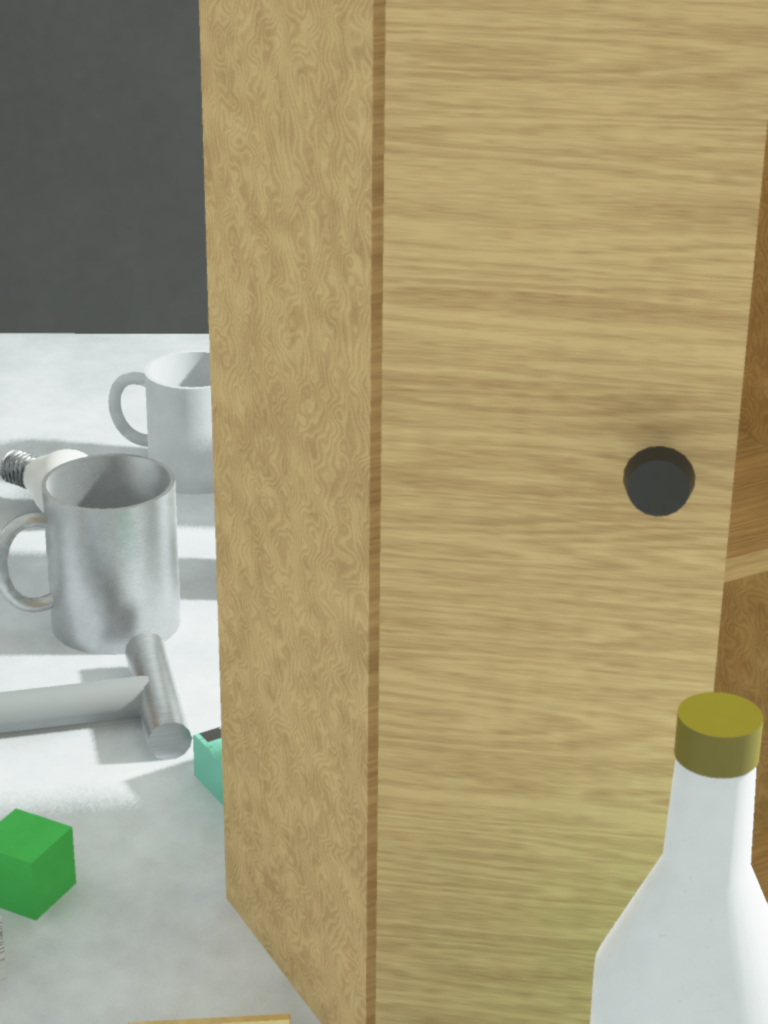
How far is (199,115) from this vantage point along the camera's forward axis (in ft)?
5.807

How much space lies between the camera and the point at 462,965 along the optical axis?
93.7cm

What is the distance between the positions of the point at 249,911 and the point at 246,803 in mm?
68

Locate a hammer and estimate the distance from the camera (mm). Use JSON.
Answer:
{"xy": [111, 701], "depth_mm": 1262}

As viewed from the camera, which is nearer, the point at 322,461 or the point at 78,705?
the point at 322,461

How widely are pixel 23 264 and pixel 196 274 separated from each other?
153mm

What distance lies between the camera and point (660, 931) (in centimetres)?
74.8

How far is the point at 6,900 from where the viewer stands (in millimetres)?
1103

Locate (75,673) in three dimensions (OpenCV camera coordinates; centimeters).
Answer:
(-19.9, 10.4, 132.8)

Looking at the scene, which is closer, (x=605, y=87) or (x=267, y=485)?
(x=605, y=87)

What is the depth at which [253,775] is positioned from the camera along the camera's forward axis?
1041mm

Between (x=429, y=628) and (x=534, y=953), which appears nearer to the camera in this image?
(x=429, y=628)

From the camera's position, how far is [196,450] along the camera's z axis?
5.079 feet

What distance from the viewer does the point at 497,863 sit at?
2.982ft

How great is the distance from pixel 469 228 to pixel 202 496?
804 millimetres

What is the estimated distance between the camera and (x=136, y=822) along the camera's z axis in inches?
46.48

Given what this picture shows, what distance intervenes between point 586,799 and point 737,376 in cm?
20.6

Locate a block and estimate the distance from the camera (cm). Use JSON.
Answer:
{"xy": [34, 863], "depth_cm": 108.5}

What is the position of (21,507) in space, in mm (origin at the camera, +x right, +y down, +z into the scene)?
(-272, -3, 1542)
